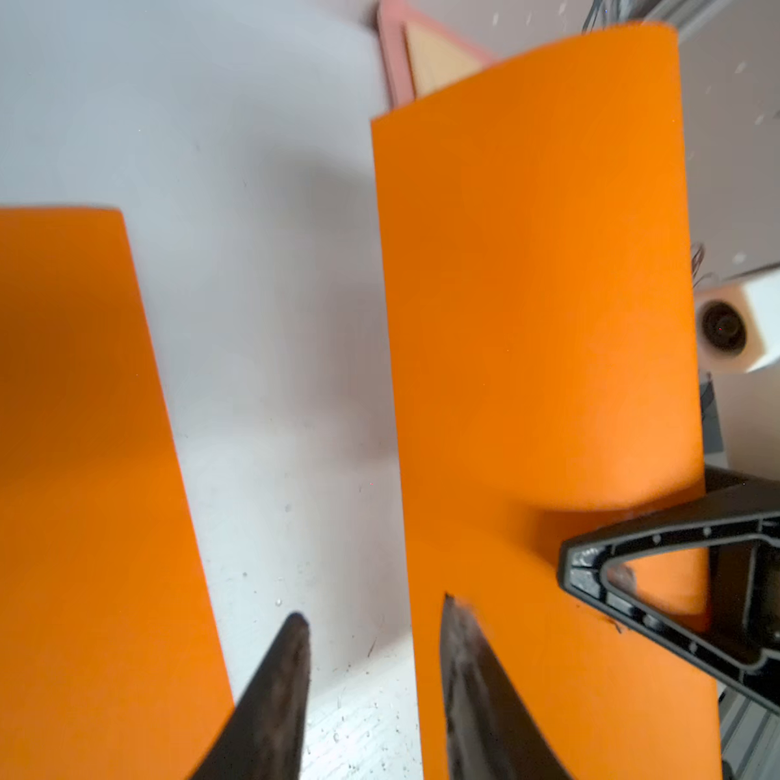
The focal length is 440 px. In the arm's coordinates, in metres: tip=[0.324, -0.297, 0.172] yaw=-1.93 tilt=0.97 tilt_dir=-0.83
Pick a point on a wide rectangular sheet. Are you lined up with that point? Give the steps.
Wide rectangular sheet: at (72, 654)
Where the gripper would land, going straight down: (195, 587)
Offset right in the picture ≈ -0.048 m
Offset up in the picture ≈ -0.025 m
Picture right, in the arm's axes = (cos(yaw), sin(yaw)) = (cos(-1.93), sin(-1.93)) = (-0.352, -0.936)
Picture up, in the arm's axes = (-sin(yaw), cos(yaw)) = (0.936, -0.352)
Move = offset right × picture right + offset up × picture up = -0.048 × (-0.352, -0.936) + (-0.025) × (0.936, -0.352) = (-0.007, 0.054) m
Goal = tip + move = (0.324, -0.297) + (-0.007, 0.054) = (0.317, -0.243) m
Length of the move = √((-0.007)² + 0.054²) = 0.054 m
Lined up (within 0.02 m)? 0.054 ≥ 0.02, so no
